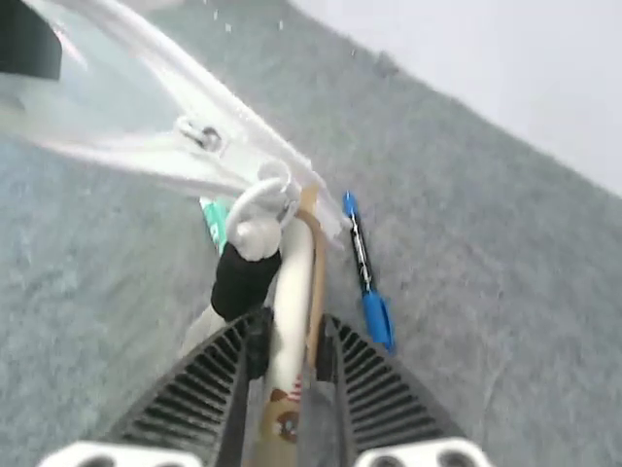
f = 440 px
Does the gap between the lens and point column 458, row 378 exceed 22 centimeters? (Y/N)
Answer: Y.
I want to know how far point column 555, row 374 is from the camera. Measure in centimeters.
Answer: Around 31.0 centimeters.
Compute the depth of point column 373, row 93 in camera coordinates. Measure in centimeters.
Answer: Around 50.7 centimeters.
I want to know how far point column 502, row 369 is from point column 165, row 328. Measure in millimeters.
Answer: Around 241 millimeters.
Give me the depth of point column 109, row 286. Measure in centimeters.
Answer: Around 33.4 centimeters.
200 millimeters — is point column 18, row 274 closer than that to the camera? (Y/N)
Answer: N.
